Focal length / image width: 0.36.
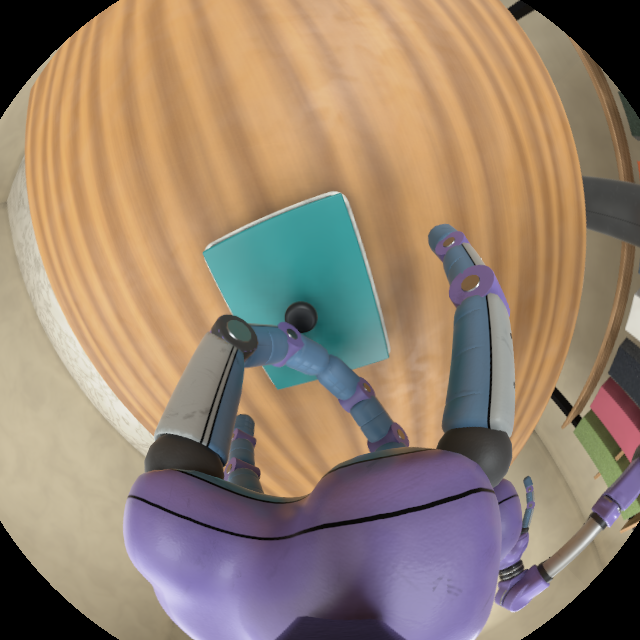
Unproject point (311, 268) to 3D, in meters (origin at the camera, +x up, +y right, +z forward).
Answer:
(0.034, -0.006, 0.149)

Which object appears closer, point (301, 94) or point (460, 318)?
point (460, 318)

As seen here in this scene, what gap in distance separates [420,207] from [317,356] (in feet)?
0.461

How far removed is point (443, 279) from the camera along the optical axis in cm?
18.3

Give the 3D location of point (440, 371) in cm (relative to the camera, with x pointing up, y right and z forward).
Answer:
(-5.9, 13.8, 23.1)

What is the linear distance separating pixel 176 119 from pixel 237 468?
285 mm

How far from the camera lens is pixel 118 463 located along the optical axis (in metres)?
1.503

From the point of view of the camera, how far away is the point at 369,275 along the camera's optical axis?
0.156 m

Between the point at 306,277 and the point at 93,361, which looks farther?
the point at 93,361

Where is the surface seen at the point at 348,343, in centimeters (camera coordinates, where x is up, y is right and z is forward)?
(-1.8, 2.2, 17.6)

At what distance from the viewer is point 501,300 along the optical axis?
63 mm

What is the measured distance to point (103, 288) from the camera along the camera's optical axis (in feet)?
0.586

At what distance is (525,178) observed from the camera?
0.130 m

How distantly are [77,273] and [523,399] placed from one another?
71.3 centimetres

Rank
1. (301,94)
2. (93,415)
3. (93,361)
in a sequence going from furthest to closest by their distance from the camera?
(93,415) > (93,361) > (301,94)

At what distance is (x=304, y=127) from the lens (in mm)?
127

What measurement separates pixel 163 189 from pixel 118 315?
0.157 meters

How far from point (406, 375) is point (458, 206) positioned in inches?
6.99

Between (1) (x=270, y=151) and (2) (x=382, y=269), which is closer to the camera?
(1) (x=270, y=151)

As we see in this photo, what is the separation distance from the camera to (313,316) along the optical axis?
0.478ft

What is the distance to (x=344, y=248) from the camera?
144mm

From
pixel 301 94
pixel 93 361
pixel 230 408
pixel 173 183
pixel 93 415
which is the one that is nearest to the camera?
pixel 230 408

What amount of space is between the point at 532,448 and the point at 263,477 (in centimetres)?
300.6
